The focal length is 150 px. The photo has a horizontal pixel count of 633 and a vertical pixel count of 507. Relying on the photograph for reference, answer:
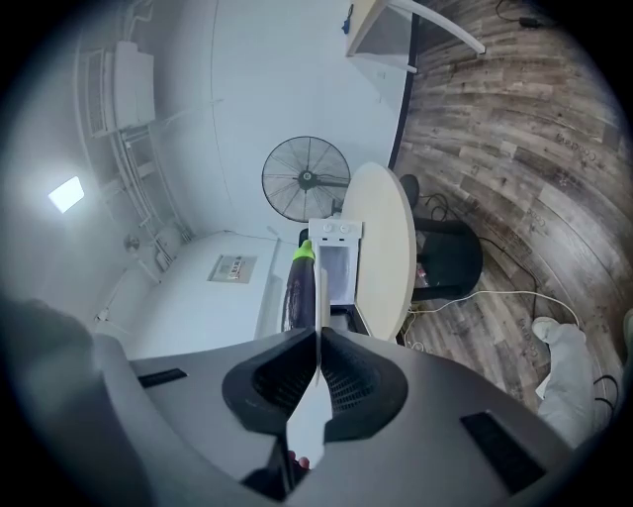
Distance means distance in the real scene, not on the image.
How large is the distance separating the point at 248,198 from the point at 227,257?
839 mm

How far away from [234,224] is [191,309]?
4.346 ft

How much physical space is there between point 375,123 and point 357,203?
1.304 metres

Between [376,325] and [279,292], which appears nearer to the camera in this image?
[376,325]

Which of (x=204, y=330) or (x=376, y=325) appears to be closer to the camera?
(x=376, y=325)

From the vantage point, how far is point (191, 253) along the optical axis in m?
1.768

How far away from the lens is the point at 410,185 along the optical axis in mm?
1275

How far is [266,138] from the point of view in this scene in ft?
4.368

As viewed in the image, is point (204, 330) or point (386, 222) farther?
point (204, 330)

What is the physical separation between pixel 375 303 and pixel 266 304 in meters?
1.325

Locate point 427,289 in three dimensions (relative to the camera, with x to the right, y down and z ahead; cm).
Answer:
(64.1, 20.4, 76.6)

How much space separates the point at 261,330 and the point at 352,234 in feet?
4.228

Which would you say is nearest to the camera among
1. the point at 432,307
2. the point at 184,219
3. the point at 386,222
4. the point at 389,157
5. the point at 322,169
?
the point at 386,222

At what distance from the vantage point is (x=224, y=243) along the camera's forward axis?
197.8 centimetres

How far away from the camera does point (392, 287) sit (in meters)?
0.425

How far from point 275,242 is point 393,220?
1.865 metres

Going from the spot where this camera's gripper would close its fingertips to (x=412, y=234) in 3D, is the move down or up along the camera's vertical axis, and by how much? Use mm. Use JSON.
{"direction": "up", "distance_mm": 107}

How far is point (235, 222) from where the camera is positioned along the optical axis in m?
2.026

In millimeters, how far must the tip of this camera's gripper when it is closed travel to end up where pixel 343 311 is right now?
654

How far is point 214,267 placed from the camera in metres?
1.651

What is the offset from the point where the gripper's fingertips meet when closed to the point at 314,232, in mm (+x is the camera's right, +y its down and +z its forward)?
(-19, -154, 543)

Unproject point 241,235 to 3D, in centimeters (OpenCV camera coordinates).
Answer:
(-120.6, -31.0, 213.6)

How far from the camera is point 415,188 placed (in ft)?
3.993

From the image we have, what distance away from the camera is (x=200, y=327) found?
44.14 inches

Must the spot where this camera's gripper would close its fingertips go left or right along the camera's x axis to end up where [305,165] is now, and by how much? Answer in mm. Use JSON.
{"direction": "left", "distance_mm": 125}

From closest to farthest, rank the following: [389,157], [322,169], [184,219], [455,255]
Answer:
[455,255] < [322,169] < [389,157] < [184,219]

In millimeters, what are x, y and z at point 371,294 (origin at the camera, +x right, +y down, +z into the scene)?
(211, 162, 586)
